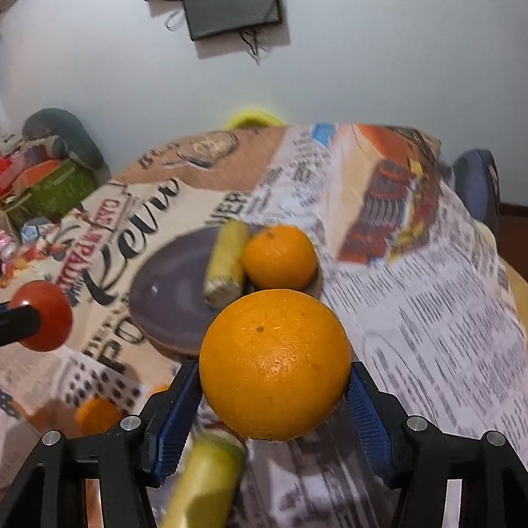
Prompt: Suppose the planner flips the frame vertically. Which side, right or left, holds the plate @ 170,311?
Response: Left.

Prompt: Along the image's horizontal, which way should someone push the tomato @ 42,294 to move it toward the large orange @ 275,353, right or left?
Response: Right.

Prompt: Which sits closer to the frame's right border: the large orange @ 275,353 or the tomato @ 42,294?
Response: The large orange.

